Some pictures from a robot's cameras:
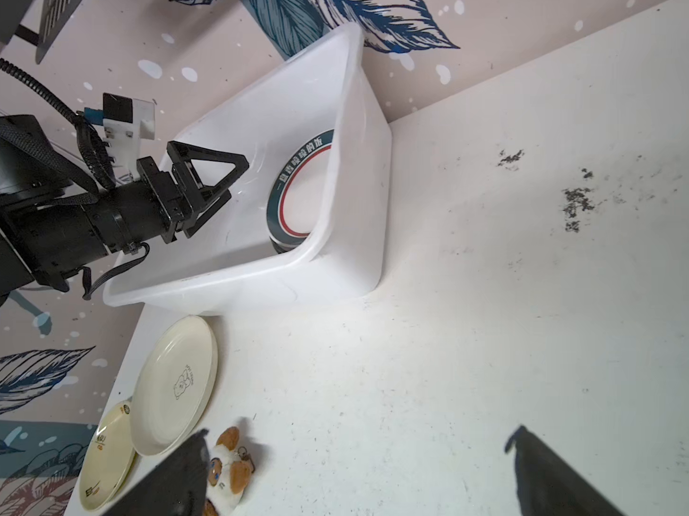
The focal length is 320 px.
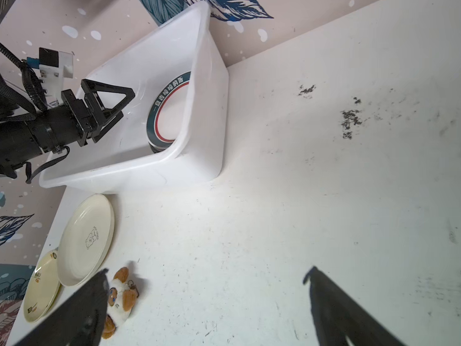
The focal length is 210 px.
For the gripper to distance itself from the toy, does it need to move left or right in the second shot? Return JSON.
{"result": "right"}

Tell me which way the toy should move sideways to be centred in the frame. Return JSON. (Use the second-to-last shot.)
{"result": "right"}

